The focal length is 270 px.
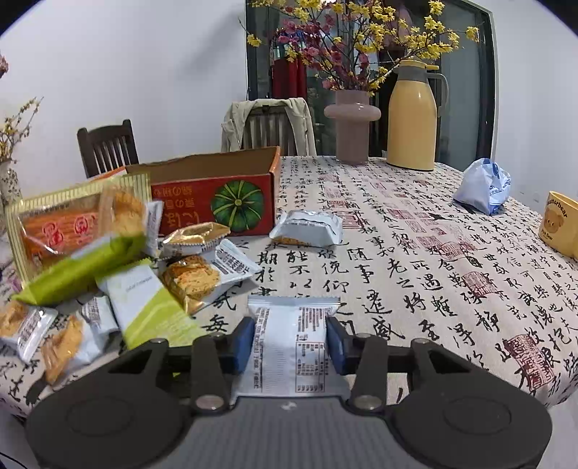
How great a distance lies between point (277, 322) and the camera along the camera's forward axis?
130mm

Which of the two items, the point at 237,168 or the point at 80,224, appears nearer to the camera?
the point at 80,224

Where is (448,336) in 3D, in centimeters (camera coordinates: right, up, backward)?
(11.0, -5.3, -15.8)

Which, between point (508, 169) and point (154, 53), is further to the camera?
point (508, 169)

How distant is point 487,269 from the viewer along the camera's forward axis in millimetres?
226

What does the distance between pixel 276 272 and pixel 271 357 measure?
0.402 feet

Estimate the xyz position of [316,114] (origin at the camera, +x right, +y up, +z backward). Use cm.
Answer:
(22.3, 122.1, -200.8)

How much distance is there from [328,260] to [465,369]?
0.623 ft

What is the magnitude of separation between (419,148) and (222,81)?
173.6 cm

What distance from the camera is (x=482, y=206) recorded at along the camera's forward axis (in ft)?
1.177

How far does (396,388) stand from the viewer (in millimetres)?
126

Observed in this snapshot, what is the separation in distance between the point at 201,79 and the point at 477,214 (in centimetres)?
202.5

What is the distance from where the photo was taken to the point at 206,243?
21.9 centimetres

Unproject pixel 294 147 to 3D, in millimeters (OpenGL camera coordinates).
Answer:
(22, 634, -1422)

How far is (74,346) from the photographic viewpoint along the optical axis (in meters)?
0.137

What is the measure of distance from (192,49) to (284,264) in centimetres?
209.9

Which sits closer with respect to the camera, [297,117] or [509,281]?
[509,281]

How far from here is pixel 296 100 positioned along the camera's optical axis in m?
1.312

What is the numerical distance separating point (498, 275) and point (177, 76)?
7.014 feet

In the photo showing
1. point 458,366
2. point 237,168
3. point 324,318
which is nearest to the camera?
point 458,366

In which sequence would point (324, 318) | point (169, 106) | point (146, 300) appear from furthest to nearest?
1. point (169, 106)
2. point (146, 300)
3. point (324, 318)

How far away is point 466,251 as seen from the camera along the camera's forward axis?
0.254m

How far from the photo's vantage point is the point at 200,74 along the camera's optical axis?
5.170 feet
